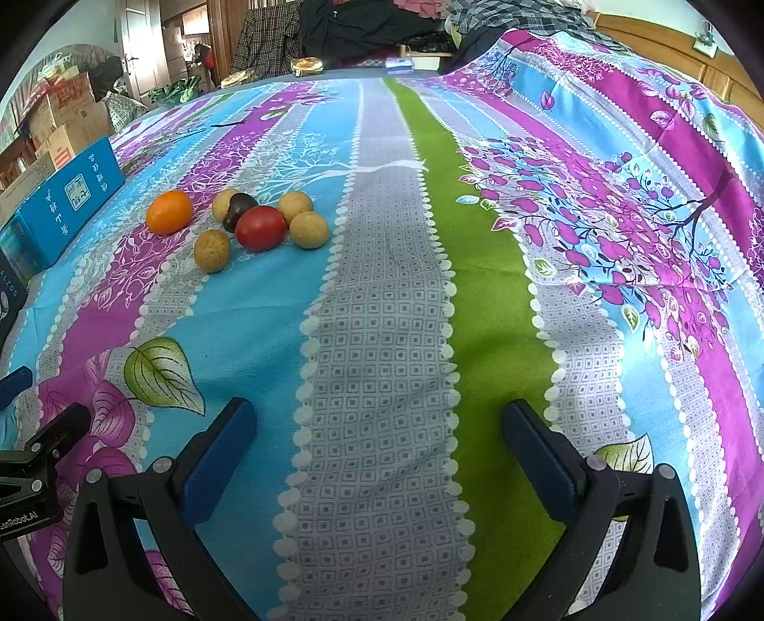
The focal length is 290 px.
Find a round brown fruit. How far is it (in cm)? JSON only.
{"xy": [309, 229], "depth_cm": 15.3}
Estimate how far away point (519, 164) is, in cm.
23.8
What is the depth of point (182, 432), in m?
0.10
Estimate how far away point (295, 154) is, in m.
0.25
